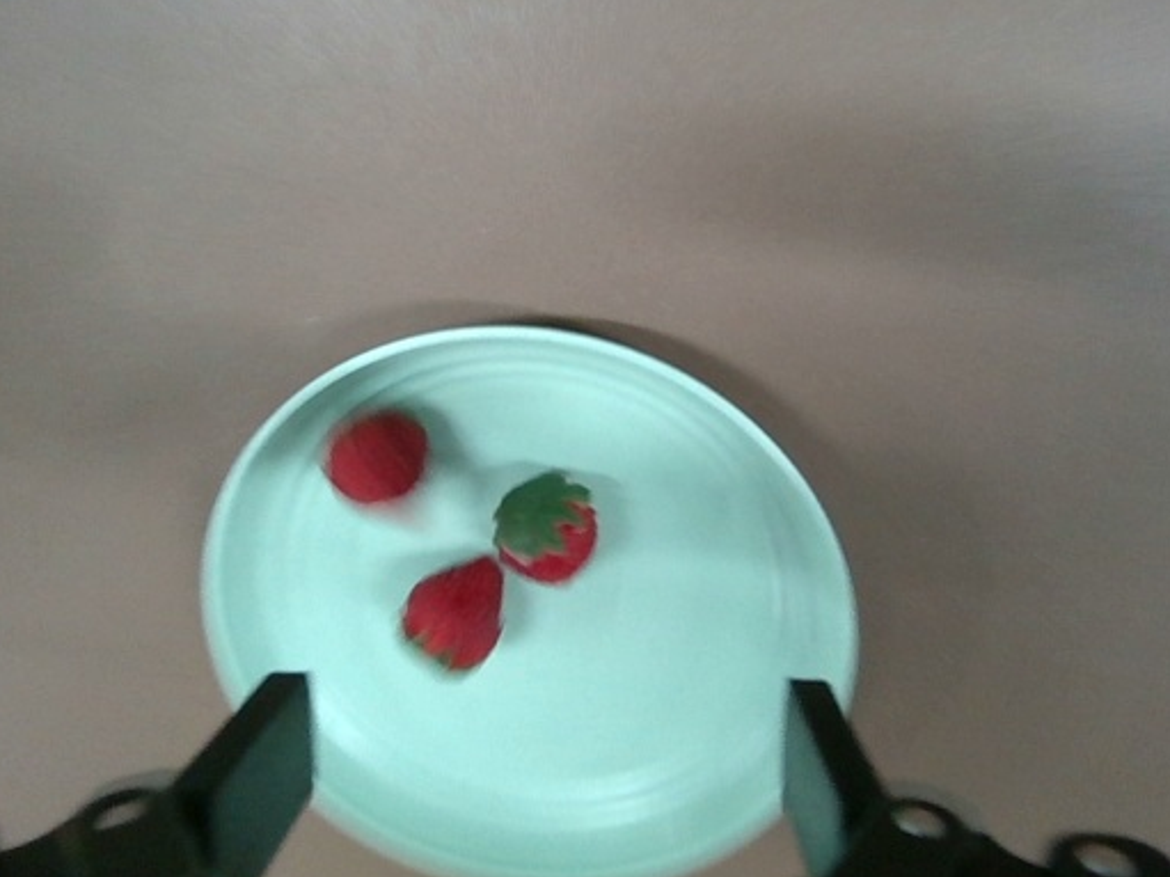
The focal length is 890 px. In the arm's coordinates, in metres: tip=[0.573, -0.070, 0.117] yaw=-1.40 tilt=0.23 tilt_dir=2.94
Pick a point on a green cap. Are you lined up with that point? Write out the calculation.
Green cap: pixel (548, 527)
Spot straight below the gripper: (601, 494)
Error right in the image ≈ -0.013 m
Error up in the image ≈ -0.002 m
Image right, in the arm's axes = (cos(yaw), sin(yaw)) = (cos(-1.40), sin(-1.40)) = (0.170, -0.985)
Image up, in the arm's axes = (-sin(yaw), cos(yaw)) = (0.985, 0.170)
Move = error right · image right + error up · image up = -0.013 · (0.170, -0.985) + (-0.002) · (0.985, 0.170) = (-0.004, 0.012) m
Target = tip + move = (0.573, -0.070) + (-0.004, 0.012) = (0.569, -0.058) m
Length of the move = √((-0.004)² + 0.012²) = 0.013 m
Lined up (within 0.02 m)? 0.013 < 0.02, so yes
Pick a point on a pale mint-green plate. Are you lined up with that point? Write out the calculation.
Pale mint-green plate: pixel (701, 443)
Spot straight below the gripper: (601, 494)
Error right in the image ≈ 0.031 m
Error up in the image ≈ 0.018 m
Image right, in the arm's axes = (cos(yaw), sin(yaw)) = (cos(-1.40), sin(-1.40)) = (0.170, -0.985)
Image up, in the arm's axes = (-sin(yaw), cos(yaw)) = (0.985, 0.170)
Move = error right · image right + error up · image up = 0.031 · (0.170, -0.985) + 0.018 · (0.985, 0.170) = (0.023, -0.027) m
Target = tip + move = (0.573, -0.070) + (0.023, -0.027) = (0.596, -0.097) m
Length of the move = √(0.023² + (-0.027)²) = 0.035 m
Lined up (within 0.02 m)? 0.035 ≥ 0.02, so no
